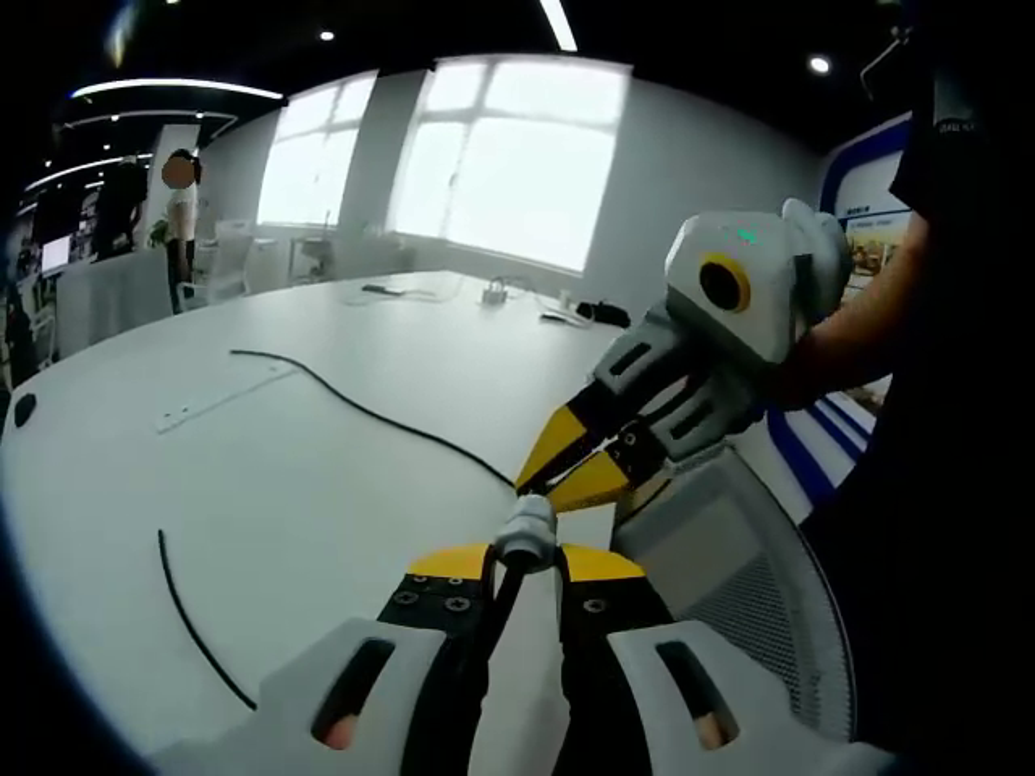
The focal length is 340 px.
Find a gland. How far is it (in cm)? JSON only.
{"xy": [526, 524], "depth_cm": 10.6}
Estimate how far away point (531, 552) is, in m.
0.099
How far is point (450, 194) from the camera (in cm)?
251.4
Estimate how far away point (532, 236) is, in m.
2.427
